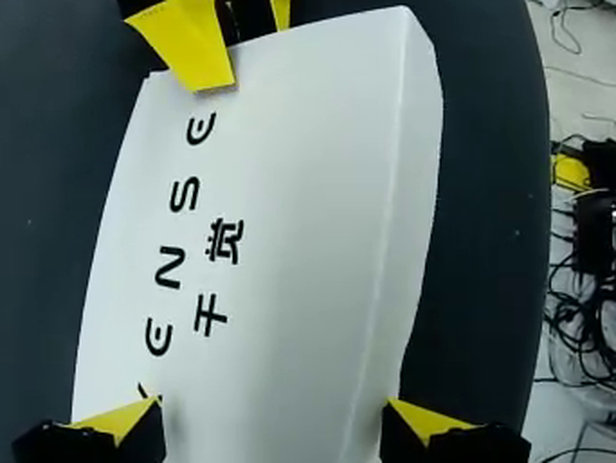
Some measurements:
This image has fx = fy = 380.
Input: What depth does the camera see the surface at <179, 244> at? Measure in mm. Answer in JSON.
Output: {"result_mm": 127}
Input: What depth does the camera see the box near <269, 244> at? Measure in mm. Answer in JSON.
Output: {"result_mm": 110}
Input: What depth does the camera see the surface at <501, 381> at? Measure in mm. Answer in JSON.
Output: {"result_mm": 164}
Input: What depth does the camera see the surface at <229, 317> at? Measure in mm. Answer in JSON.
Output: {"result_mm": 110}
